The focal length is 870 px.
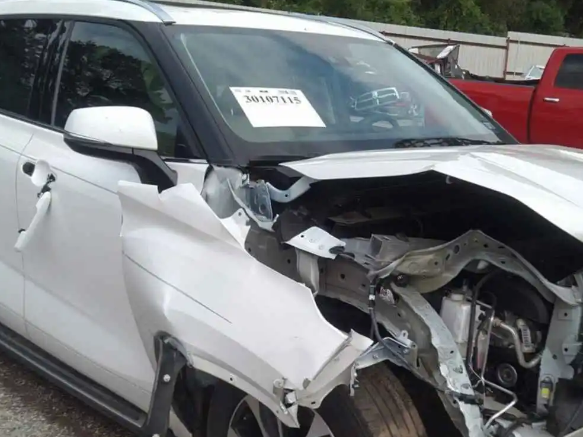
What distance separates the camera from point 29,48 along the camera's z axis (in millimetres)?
3984

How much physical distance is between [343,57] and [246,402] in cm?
173

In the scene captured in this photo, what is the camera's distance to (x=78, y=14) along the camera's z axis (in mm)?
3735

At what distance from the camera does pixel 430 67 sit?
14.8ft

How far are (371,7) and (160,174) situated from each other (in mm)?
31704

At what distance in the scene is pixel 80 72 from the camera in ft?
12.0

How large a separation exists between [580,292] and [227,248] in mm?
1035

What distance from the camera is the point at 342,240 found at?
2.63 metres

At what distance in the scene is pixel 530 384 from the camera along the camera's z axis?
2564 mm

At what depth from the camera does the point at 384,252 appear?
261 cm

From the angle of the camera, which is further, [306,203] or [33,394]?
[33,394]

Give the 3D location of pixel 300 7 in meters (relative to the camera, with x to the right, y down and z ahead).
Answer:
(0.38, -8.10, 34.47)

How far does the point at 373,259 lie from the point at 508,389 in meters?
0.57

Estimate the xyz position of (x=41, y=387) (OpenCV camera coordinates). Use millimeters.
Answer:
(-1206, 819, 4212)

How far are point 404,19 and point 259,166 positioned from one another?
32194 mm

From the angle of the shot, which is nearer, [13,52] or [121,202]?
[121,202]

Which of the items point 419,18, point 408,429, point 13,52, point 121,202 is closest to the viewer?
point 408,429

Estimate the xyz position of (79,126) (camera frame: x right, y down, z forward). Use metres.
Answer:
(-0.68, -0.29, 2.88)

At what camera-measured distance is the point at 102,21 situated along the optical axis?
3594mm

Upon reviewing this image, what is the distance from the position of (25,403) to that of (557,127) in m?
8.87

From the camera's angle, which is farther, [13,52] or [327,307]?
[13,52]

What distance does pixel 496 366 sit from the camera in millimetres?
2619

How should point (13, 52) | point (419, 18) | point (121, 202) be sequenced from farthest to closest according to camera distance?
point (419, 18), point (13, 52), point (121, 202)
